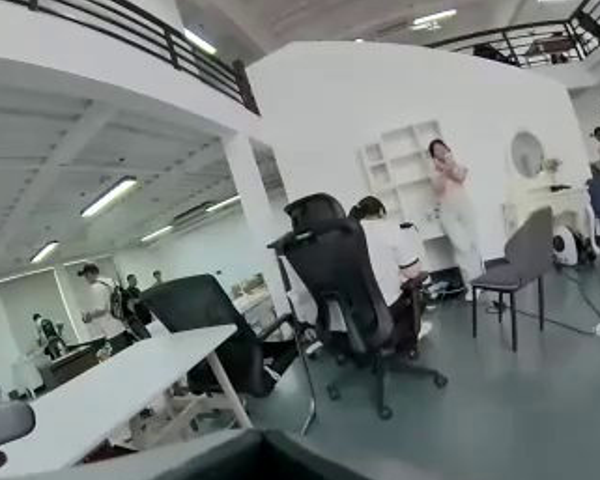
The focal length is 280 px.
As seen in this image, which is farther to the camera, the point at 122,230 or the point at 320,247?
the point at 122,230

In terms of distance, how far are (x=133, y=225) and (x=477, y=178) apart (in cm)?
565.3

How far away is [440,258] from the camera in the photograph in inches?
132.79

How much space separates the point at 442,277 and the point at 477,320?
135.9 cm

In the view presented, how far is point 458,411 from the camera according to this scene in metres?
1.127

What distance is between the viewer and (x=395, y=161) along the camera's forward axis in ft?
11.171

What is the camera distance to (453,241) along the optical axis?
108.97 inches

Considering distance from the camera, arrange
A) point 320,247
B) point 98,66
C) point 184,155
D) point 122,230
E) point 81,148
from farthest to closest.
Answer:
point 122,230
point 184,155
point 81,148
point 98,66
point 320,247

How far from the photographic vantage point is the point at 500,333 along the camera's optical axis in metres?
1.731

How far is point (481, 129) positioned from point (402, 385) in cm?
317.4

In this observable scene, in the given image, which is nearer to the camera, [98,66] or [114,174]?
[98,66]

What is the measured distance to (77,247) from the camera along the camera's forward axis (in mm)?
4626

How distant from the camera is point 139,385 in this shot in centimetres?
63.4

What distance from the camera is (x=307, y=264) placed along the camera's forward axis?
56.35 inches

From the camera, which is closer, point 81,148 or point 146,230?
point 81,148

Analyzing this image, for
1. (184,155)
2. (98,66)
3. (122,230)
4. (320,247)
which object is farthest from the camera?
(122,230)

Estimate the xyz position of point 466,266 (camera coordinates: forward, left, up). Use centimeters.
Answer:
(263.9, -164.7, -21.2)

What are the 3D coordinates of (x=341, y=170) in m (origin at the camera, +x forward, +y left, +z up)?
(3.638, -0.524, 0.881)

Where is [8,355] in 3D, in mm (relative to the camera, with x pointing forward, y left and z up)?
(3311, 5365, -1914)

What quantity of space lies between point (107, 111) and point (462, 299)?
348.6cm

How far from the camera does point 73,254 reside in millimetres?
4573

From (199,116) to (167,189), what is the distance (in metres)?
2.419

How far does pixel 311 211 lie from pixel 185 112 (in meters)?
1.798
